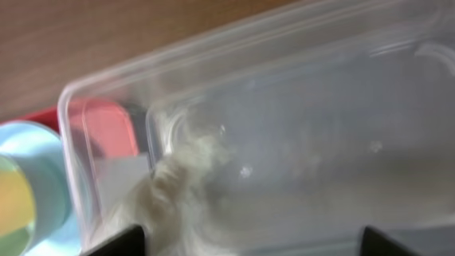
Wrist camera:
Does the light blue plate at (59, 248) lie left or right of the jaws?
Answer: left
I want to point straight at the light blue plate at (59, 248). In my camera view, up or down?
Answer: down
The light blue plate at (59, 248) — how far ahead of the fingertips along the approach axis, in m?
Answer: 0.145
